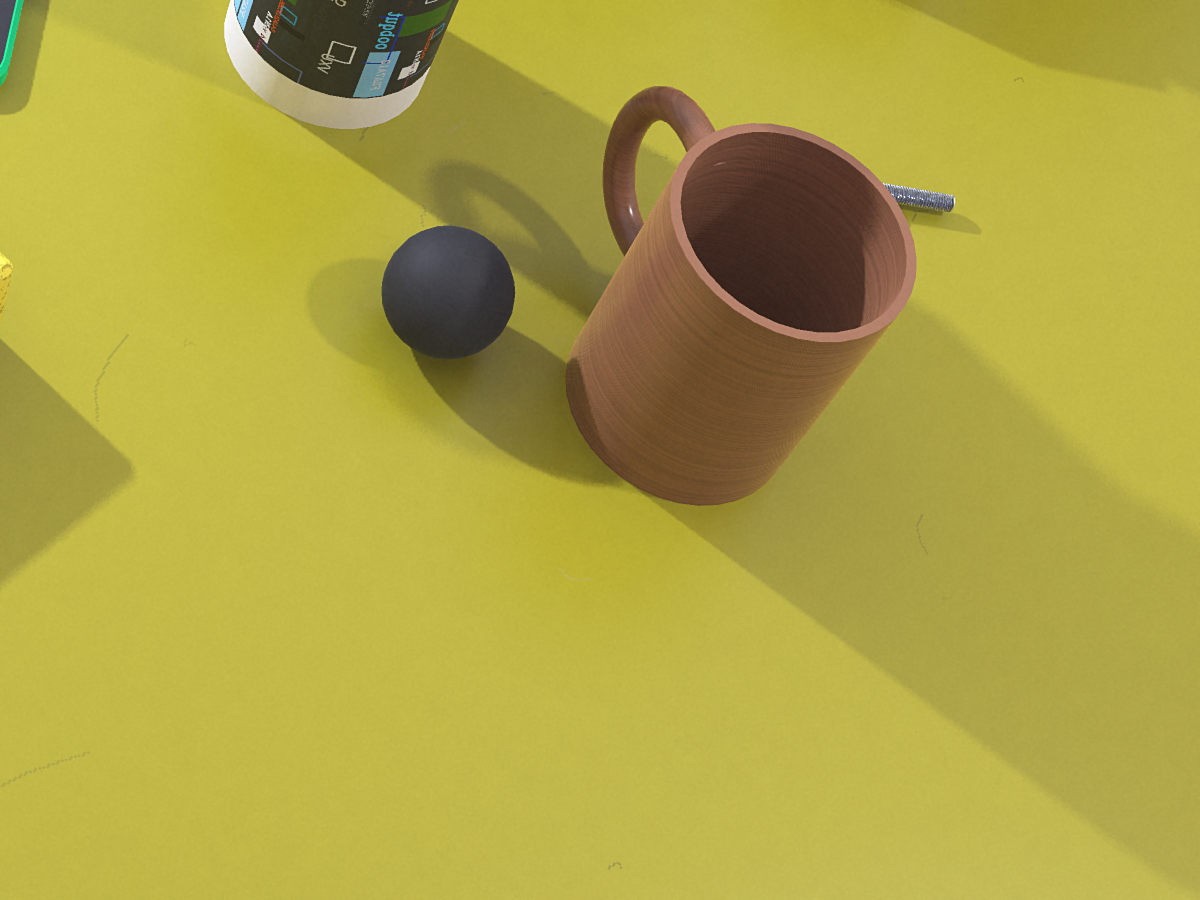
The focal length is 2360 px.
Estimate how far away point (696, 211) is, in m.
0.679
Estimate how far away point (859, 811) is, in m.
0.655
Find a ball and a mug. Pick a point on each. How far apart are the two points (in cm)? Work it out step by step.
Ball: at (448, 292), depth: about 65.7 cm
Mug: at (700, 353), depth: about 63.4 cm
Difference in the image plane: about 7.2 cm
Depth difference = 65.7 - 63.4 = 2.3 cm
Straight-line distance = sqrt(difference in the image plane^2 + depth difference^2) = sqrt(7.2^2 + 2.3^2) = 7.6 cm
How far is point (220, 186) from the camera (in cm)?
69.3
